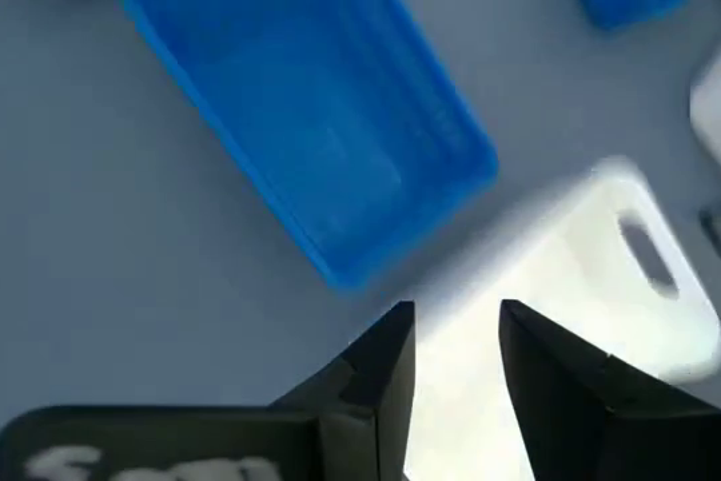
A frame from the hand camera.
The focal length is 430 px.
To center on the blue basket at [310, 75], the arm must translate left.
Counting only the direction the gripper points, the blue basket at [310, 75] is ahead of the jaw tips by 17.7 cm.
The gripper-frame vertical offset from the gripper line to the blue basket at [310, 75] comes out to 5.8 cm up.
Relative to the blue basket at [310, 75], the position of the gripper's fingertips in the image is lower.
